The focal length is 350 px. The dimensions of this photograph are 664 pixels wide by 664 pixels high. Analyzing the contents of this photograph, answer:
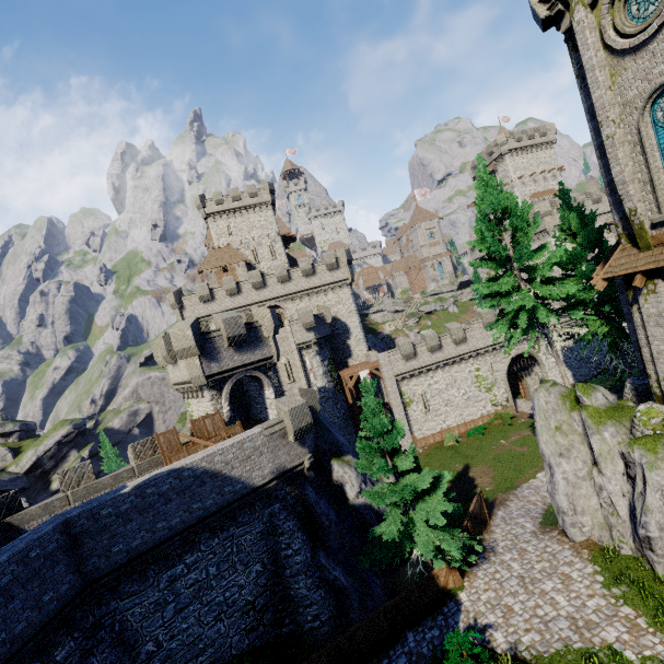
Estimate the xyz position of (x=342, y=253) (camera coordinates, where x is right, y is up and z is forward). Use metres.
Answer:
(1.37, 9.52, 42.30)

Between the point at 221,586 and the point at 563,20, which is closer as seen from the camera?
the point at 563,20

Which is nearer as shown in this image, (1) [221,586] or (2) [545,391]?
(1) [221,586]

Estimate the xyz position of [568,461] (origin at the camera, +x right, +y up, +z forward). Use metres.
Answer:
(11.16, -6.08, 16.24)

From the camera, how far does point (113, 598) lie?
535 inches

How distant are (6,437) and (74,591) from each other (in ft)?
233

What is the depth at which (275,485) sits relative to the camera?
18508 millimetres

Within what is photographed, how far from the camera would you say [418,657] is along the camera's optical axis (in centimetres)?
1361

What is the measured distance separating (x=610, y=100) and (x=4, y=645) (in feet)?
86.5

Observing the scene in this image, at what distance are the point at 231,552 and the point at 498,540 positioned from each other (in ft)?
44.9

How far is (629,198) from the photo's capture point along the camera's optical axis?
12.8 m

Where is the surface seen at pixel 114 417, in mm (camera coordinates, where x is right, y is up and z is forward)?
(-45309, -17778, 73854)

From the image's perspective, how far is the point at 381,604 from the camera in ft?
59.1

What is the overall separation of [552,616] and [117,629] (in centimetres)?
1640

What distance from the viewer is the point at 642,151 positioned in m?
12.3

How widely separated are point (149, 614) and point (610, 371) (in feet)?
162

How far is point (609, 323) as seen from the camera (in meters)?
19.7

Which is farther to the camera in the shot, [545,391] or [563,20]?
[545,391]

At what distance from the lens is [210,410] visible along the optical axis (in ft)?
70.1

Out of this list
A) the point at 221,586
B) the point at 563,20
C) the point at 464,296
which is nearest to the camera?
the point at 563,20

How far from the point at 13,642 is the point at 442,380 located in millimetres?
35215

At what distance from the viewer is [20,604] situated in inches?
427

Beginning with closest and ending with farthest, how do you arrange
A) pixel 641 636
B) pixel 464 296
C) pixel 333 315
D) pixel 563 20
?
pixel 641 636 → pixel 563 20 → pixel 333 315 → pixel 464 296
